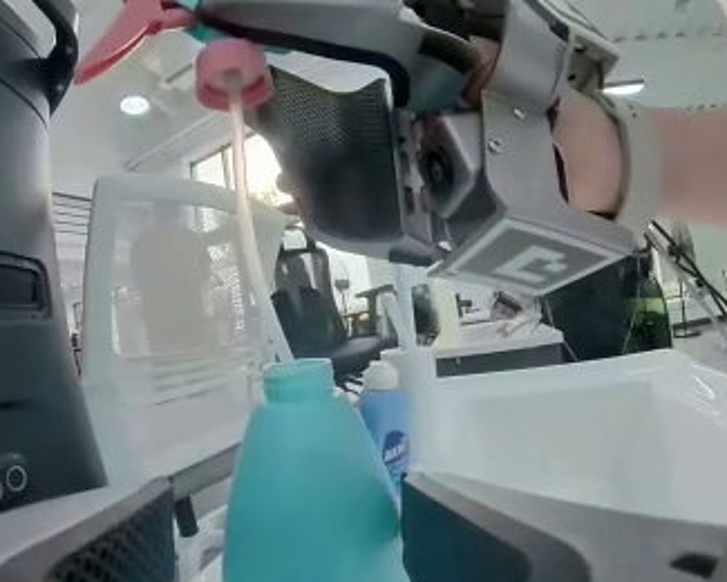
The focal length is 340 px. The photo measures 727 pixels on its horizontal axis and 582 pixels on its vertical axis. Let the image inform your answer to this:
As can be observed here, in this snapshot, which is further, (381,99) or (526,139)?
(381,99)

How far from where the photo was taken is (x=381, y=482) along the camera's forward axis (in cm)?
10.0

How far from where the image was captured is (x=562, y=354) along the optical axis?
3.151 ft

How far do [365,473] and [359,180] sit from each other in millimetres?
120

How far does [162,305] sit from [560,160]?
55.7 centimetres

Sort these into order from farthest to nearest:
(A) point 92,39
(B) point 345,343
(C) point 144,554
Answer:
(A) point 92,39 > (B) point 345,343 > (C) point 144,554

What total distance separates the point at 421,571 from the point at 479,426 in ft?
1.404

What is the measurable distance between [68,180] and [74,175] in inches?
5.39

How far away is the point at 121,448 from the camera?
381mm

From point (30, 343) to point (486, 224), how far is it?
13.53 inches

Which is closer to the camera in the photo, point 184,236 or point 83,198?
point 184,236

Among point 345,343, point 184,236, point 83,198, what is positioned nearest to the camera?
point 184,236

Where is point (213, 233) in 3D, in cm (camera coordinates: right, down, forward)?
(-26.5, -10.7, 56.4)

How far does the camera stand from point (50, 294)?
24.3 cm

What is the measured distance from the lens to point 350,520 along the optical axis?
8.9 centimetres

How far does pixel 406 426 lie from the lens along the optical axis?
0.275 m

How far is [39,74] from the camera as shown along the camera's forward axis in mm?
241

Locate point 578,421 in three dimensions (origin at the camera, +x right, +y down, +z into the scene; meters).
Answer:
(0.298, 0.169, 0.421)

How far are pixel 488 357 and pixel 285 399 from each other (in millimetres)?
1037

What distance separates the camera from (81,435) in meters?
0.250

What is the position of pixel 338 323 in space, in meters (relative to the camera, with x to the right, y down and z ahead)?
(-0.127, 0.171, 1.784)

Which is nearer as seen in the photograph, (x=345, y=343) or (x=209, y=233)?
(x=209, y=233)

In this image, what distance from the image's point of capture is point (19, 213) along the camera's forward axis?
210mm
